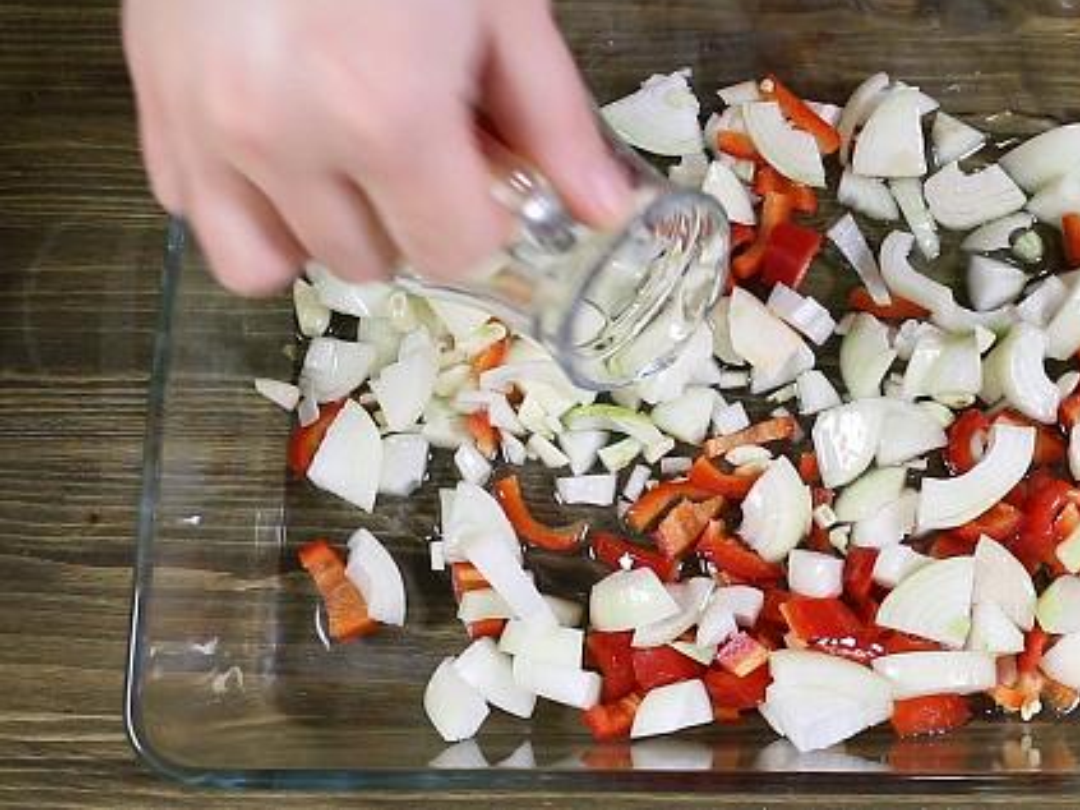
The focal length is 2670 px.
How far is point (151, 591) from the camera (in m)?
0.731
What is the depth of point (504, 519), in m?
0.772
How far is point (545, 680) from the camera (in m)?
0.750
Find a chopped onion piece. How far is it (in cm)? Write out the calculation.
Position in the image: (935, 673)
Edges: (879, 673), (994, 670)
Size in pixels = √((994 - 879)² + (673 - 670)²) = 115 px
Real size ≈ 3.2 cm
Distance from the camera = focal length × real size / size in pixels = 2670 × 3.2 / 115 = 74.3 cm
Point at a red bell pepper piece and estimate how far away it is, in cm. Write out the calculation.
Position in the image: (335, 591)
Edges: (310, 542), (358, 634)
Size in pixels = √((358 - 310)² + (634 - 542)²) = 104 px
Real size ≈ 3.0 cm
Distance from the camera = focal length × real size / size in pixels = 2670 × 3.0 / 104 = 77.0 cm
